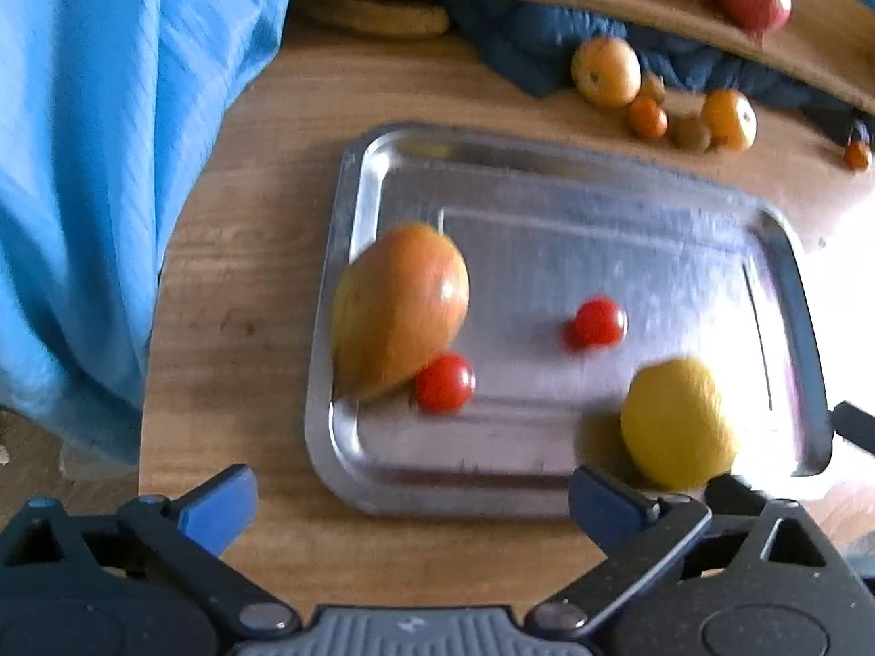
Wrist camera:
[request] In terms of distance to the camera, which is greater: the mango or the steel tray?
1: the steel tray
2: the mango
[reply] 1
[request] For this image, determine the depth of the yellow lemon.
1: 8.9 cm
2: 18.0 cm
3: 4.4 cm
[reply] 2
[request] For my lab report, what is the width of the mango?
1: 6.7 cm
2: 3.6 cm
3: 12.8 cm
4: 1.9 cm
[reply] 1
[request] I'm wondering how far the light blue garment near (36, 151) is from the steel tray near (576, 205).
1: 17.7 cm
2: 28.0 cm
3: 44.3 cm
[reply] 2
